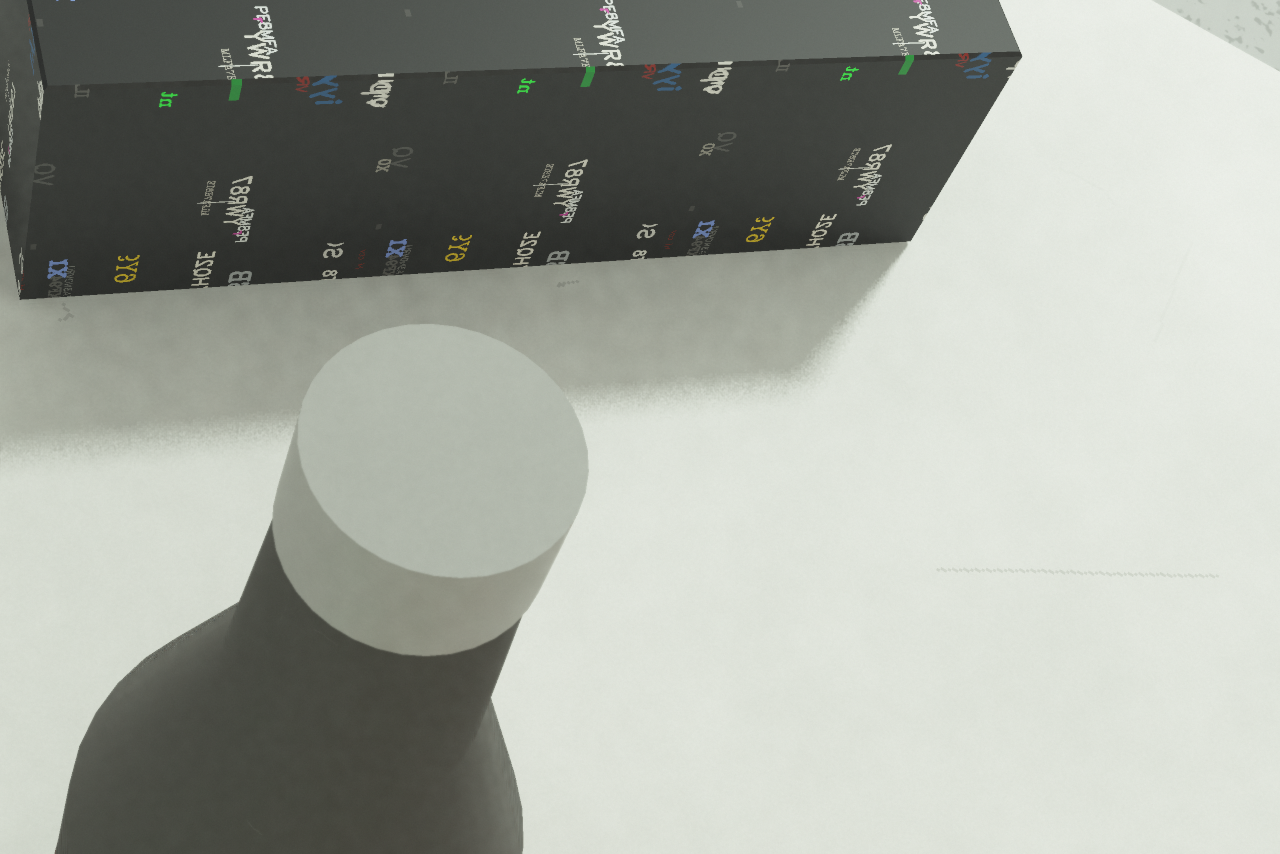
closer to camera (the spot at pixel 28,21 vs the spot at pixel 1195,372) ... the spot at pixel 28,21
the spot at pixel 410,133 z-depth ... 0.507 meters
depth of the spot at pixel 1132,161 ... 0.631 meters
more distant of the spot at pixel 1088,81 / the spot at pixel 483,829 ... the spot at pixel 1088,81
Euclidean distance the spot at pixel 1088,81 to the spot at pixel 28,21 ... 0.284 meters
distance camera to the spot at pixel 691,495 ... 0.541 meters
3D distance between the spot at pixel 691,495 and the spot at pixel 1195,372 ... 0.137 meters
